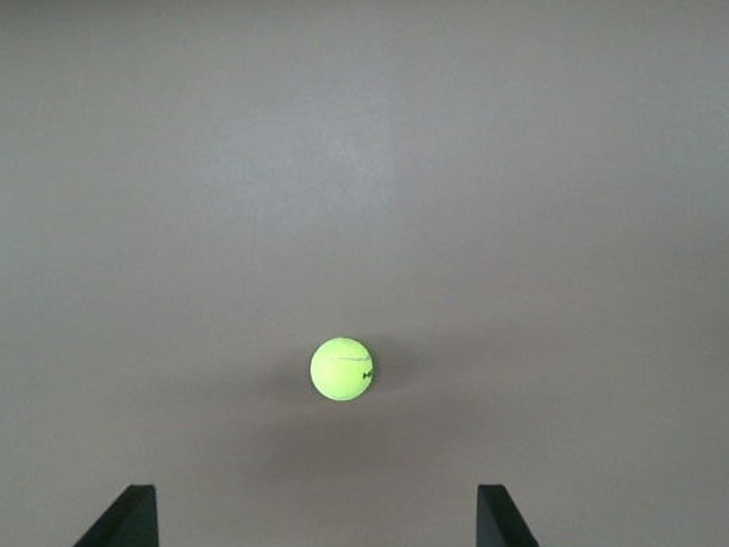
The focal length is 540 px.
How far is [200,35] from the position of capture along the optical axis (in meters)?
0.575

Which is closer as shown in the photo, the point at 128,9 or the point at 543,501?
the point at 128,9

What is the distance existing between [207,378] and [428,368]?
0.248 m

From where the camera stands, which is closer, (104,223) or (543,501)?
(104,223)

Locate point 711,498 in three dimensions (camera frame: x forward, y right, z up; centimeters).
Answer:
(62.9, 40.5, -26.3)

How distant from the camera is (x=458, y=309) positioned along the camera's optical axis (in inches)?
23.82

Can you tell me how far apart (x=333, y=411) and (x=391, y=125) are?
323mm

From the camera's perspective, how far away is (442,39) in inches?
23.01

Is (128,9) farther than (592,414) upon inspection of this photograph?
No

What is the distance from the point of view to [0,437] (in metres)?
0.596

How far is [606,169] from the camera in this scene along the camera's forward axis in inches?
23.62

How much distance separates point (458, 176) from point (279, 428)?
1.128 ft

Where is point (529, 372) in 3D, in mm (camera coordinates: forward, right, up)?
(612, 186, -112)

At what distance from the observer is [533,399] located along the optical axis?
0.614m

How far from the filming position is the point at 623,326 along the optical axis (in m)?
0.612

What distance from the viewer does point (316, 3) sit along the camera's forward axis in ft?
1.893

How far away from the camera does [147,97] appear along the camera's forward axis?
1.894 ft

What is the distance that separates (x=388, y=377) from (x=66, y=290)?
0.369m

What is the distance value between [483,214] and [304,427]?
31.0cm

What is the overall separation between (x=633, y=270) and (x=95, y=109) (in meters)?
0.613

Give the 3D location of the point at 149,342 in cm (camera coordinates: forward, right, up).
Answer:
(59.5, -24.0, -7.7)
